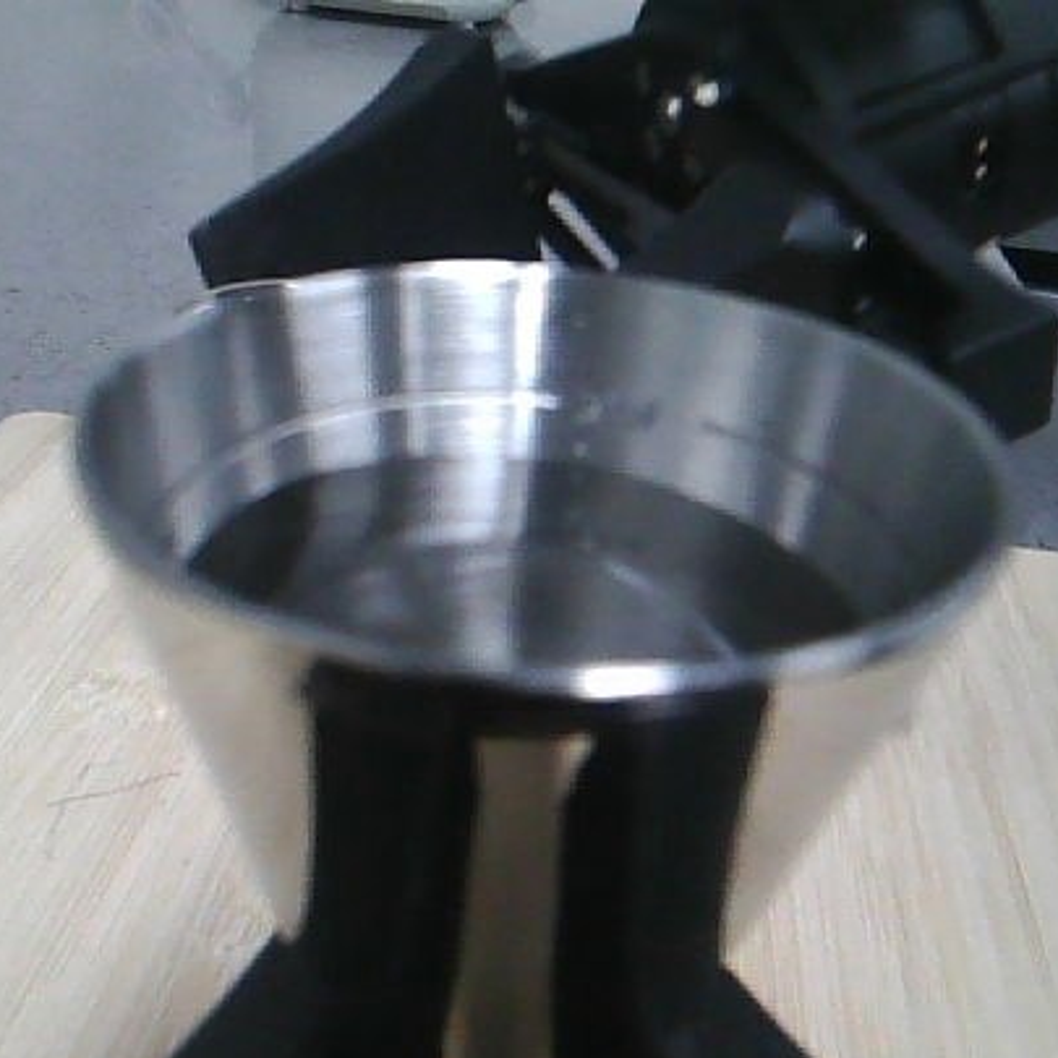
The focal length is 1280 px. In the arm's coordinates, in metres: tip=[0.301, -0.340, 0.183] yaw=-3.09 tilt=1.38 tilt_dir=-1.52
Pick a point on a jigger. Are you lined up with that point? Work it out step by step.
Jigger: at (539, 500)
Spot straight below the gripper: (483, 940)
Gap right in the image ≈ 0.001 m
Gap up in the image ≈ -0.006 m (as if seen from straight overhead; perspective puts the point's pixel above the landing spot)
Image right, in the arm's axes = (cos(yaw), sin(yaw)) = (cos(-3.09), sin(-3.09)) = (-0.999, -0.052)
Image up, in the arm's axes = (-sin(yaw), cos(yaw)) = (0.052, -0.999)
Move = gap right × image right + gap up × image up = 0.001 × (-0.999, -0.052) + (-0.006) × (0.052, -0.999) = (-0.001, 0.006) m
Goal = tip + move = (0.301, -0.340) + (-0.001, 0.006) = (0.300, -0.334) m
Length of the move = √((-0.001)² + 0.006²) = 0.006 m
Lined up (within 0.02 m)? 0.006 < 0.02, so yes
